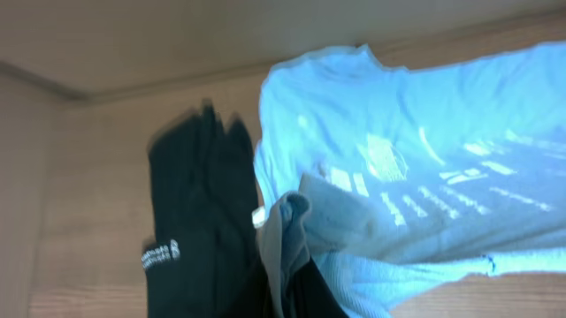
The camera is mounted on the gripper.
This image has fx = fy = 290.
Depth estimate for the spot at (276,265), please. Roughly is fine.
~8 cm
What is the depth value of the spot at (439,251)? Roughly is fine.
~36 cm
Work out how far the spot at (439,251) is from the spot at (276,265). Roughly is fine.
~36 cm
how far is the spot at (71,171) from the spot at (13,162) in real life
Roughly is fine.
~9 cm
